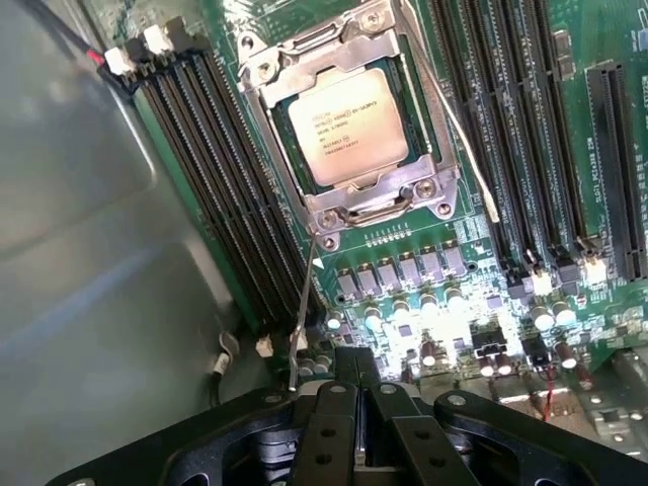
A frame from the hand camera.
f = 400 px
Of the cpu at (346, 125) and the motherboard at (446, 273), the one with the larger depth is the motherboard.
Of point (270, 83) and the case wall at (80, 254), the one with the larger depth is point (270, 83).
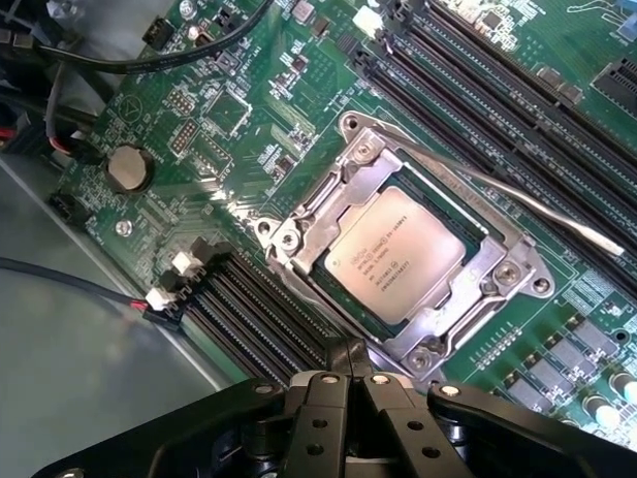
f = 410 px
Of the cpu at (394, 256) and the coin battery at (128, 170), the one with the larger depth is the coin battery.
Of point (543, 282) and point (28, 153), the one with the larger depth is point (28, 153).
